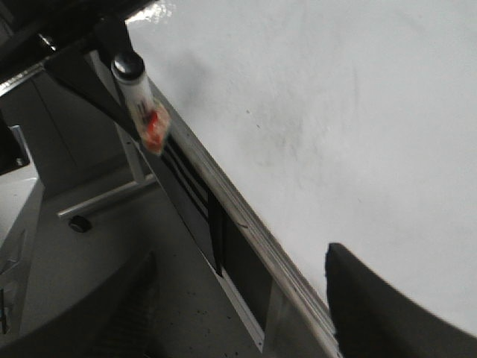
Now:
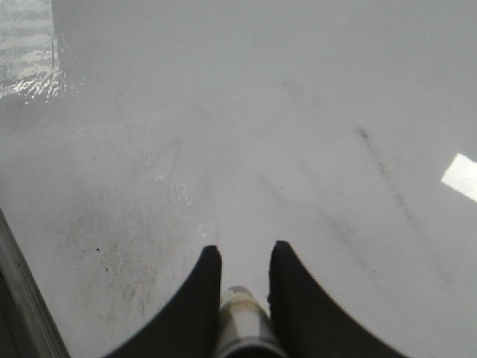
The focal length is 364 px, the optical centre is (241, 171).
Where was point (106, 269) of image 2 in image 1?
[258, 126]
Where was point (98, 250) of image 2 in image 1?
[247, 112]
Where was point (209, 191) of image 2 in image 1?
[344, 38]
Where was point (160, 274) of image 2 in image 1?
[305, 122]
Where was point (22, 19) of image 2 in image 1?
out of view
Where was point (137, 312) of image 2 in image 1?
[290, 155]
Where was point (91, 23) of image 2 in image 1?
out of view
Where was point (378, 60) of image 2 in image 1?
out of view
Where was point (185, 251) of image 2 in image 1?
[326, 98]
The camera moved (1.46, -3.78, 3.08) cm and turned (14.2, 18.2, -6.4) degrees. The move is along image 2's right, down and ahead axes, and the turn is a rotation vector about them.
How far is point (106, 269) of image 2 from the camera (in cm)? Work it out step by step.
Match in image 1: (258, 126)
Lens distortion: small
Without the rotation = (258, 126) rotated by (-14.2, -18.2, 6.4) degrees = (139, 213)
Disparity in y = 213 - 269 = -56 px
Pixels from centre = 213 - 171 = 42 px
Depth = (focal length × move down - pixels from centre × move ahead) / disparity = (364 × (-3.78) - 42 × 3.08) / (-56) = (-1375.92 - 129.36) / (-56) = -1505.28 / (-56) = 26.9 cm
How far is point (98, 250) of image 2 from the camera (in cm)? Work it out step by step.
Match in image 1: (247, 112)
Lens distortion: small
Without the rotation = (247, 112) rotated by (-14.2, -18.2, 6.4) degrees = (130, 197)
Disparity in y = 197 - 250 = -53 px
Pixels from centre = 197 - 171 = 26 px
Depth = (focal length × move down - pixels from centre × move ahead) / disparity = (364 × (-3.78) - 26 × 3.08) / (-53) = (-1375.92 - 80.08) / (-53) = -1456 / (-53) = 27.5 cm
